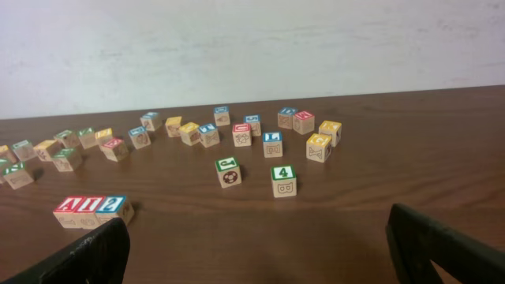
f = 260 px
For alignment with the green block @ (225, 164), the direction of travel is left.
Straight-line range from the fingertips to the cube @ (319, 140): 0.314m.
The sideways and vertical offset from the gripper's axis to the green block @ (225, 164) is 0.037m left and 0.111m down.
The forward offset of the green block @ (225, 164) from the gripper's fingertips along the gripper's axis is 0.247m.
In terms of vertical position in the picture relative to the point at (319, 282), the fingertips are further up.
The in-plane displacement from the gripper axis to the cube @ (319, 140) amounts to 0.104m right and 0.090m down.
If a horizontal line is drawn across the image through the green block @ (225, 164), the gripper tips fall below it.
